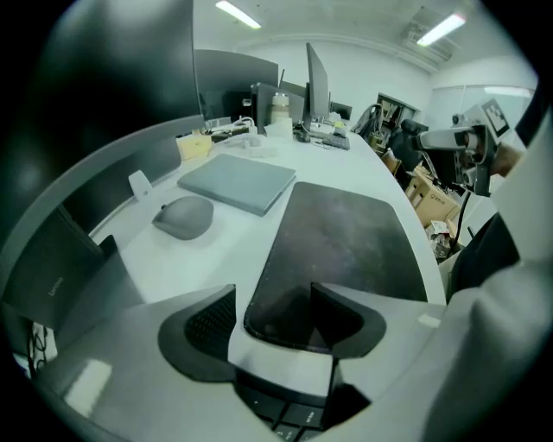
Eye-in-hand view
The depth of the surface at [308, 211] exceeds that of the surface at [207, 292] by 106 millimeters.
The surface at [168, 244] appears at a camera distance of 138 millimeters.
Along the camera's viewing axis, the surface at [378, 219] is 185 millimeters out.
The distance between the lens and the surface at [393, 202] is 234 millimeters.
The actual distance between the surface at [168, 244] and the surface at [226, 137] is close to 507 millimeters.
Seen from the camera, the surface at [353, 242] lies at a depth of 152 millimeters.
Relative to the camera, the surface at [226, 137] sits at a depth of 470 millimeters.
